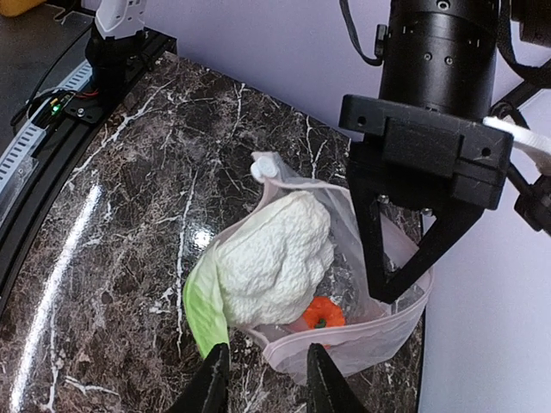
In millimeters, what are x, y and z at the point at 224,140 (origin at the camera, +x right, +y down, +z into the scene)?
(-77, -118, 514)

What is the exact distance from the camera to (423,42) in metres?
0.098

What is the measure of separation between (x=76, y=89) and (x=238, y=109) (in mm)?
317

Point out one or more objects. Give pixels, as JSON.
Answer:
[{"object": "orange pumpkin", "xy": [323, 314]}]

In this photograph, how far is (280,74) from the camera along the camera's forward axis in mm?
614

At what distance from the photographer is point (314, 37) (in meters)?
0.525

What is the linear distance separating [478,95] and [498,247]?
1.755 feet

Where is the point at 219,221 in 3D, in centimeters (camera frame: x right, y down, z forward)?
(-7.2, 2.2, 44.4)

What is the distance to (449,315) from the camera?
0.507 metres

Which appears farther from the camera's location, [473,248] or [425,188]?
[473,248]

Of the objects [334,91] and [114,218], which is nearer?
[114,218]

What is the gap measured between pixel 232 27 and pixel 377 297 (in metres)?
0.599

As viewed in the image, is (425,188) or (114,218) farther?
(114,218)

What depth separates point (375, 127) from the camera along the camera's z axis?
0.095m

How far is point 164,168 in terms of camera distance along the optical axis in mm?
441

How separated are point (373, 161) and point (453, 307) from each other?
564 millimetres

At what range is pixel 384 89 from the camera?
11.9cm

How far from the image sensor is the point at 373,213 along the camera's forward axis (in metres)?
0.137
